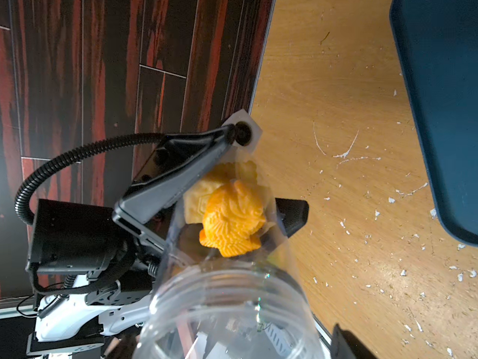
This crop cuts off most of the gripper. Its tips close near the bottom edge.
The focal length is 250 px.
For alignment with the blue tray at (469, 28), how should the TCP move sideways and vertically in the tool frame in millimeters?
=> 244 to the right, 122 up
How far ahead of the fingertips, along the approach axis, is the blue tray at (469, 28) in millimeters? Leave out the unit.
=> 249
